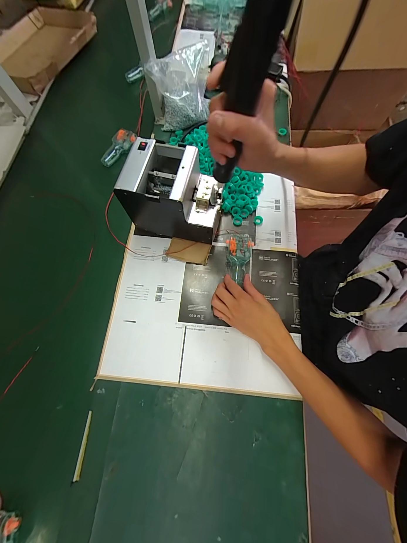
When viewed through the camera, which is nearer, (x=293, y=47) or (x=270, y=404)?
(x=270, y=404)

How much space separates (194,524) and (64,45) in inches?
51.27

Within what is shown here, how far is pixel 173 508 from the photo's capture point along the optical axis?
33.8cm

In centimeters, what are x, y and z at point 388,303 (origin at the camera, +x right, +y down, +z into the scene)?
(25.4, 4.4, 28.4)

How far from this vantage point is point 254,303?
0.383 m

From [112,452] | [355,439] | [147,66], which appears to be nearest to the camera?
[355,439]

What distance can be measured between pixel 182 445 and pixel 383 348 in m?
0.354

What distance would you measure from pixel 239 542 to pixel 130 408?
0.266 meters

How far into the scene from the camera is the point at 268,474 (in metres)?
0.350

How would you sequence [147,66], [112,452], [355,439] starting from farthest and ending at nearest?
1. [147,66]
2. [112,452]
3. [355,439]

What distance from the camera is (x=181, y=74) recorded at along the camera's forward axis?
21.19 inches

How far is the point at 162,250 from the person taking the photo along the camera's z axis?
0.481 metres

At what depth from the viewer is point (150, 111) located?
0.594 m

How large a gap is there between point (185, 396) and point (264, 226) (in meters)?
0.402

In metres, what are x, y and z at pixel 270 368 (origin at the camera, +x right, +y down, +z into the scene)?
(0.130, 0.188, 0.400)

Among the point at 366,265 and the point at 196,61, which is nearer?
the point at 366,265

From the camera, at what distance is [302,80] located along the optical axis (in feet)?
2.223

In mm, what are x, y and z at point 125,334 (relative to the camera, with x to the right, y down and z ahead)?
(-159, 129, 422)

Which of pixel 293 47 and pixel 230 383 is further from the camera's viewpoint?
pixel 293 47

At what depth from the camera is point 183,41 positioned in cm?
77.6

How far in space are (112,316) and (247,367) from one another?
11.59 inches

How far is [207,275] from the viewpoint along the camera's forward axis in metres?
0.462

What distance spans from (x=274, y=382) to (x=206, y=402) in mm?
133
